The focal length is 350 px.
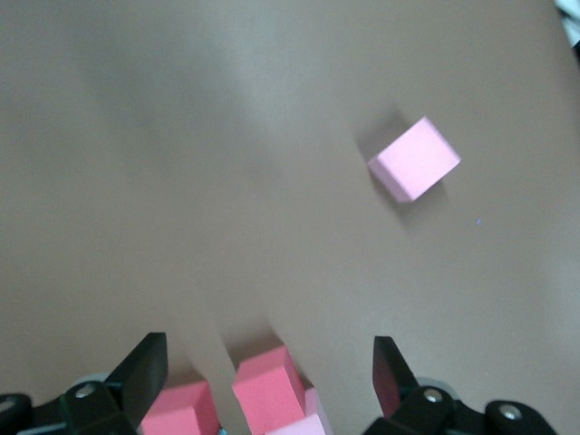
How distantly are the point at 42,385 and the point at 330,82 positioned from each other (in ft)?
1.664

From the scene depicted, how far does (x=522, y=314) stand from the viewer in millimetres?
419

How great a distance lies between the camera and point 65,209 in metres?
0.423

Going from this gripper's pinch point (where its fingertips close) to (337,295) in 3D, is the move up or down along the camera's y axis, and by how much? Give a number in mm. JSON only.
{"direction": "down", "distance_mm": 27}

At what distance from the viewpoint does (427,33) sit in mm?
417

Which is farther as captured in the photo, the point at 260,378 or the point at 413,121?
the point at 413,121

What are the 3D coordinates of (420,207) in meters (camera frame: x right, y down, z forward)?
(0.153, -0.017, 0.419)

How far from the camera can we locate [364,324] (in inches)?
16.57

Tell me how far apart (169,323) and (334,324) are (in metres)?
0.200

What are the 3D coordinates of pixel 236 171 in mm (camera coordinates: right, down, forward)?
(-67, -59, 420)

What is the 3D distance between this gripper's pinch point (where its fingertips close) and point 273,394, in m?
0.224

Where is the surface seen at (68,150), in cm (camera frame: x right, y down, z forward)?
(-27.2, -8.5, 42.2)

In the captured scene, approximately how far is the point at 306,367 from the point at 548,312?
0.299 m

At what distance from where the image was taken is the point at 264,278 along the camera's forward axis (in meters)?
0.422

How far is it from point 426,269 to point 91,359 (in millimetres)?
420

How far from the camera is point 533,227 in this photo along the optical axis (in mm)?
418

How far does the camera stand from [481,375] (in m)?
0.421

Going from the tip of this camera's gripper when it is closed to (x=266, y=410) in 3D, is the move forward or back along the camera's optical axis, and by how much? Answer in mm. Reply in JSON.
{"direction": "forward", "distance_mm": 192}

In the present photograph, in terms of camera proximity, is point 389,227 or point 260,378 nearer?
point 260,378

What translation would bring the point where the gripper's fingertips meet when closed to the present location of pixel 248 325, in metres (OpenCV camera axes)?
(-0.043, 0.063, 0.258)

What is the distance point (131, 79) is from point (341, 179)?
0.918 ft

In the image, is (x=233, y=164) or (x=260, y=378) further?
(x=233, y=164)

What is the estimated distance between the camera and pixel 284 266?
0.421 m

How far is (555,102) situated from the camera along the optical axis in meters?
0.416

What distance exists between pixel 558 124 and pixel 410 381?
1.457 ft
